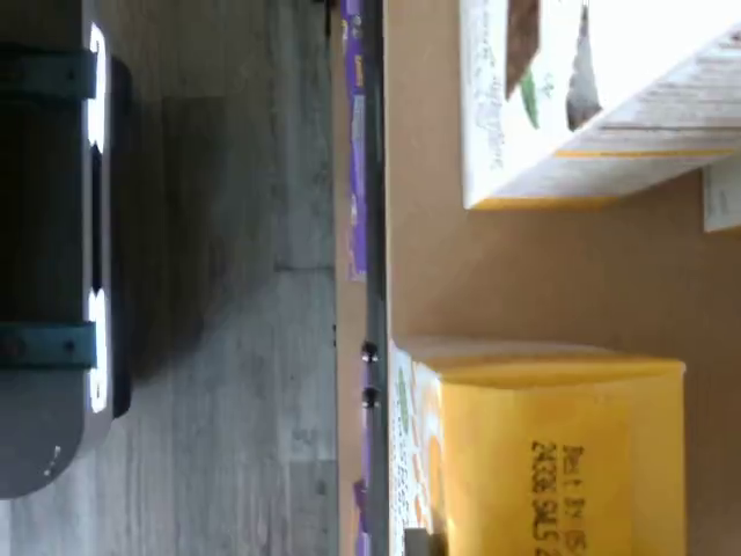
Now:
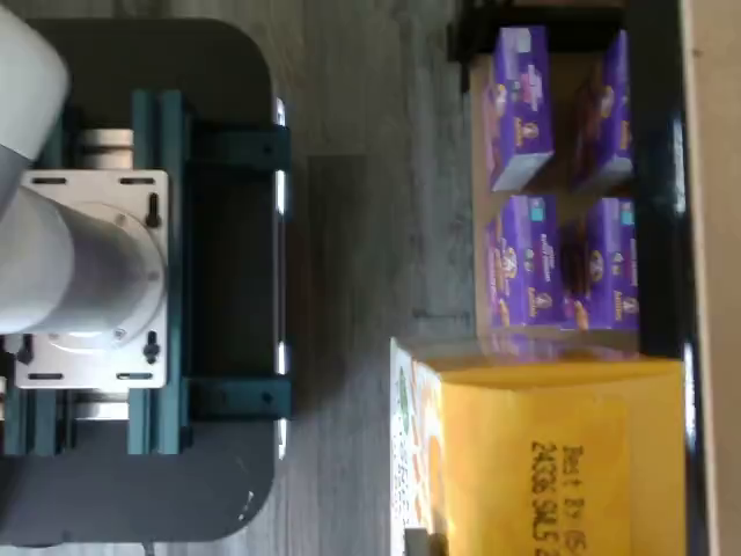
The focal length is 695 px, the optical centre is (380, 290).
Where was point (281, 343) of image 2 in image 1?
[100, 290]
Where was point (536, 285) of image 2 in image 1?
hidden
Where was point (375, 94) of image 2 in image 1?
[235, 33]
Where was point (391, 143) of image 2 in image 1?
[253, 86]
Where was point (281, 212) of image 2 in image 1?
[99, 146]
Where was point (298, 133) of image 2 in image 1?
[150, 71]
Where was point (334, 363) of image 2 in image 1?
[190, 317]
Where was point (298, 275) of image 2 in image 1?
[151, 224]
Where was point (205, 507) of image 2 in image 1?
[7, 464]
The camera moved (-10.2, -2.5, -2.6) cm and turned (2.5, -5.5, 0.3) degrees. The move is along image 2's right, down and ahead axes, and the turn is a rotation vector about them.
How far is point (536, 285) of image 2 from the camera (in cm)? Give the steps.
Same point in image 1: hidden, so can't triangulate
Depth: about 73.8 cm
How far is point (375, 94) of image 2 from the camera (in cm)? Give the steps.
Same point in image 1: (235, 33)
Lens distortion: small
Corrected for the turn = (235, 33) rotated by (-2.5, 5.5, -0.3) degrees = (304, 71)
Parallax in x = 304 - 375 = -71 px
Pixels from centre = 304 - 380 = -76 px
Depth = (focal length * move right - pixels from centre * move ahead) / parallax = (695 * (-10.2) - (-76) * (-2.6)) / (-71) = (-7089 - 197.6) / (-71) = -7286.6 / (-71) = 102.6 cm
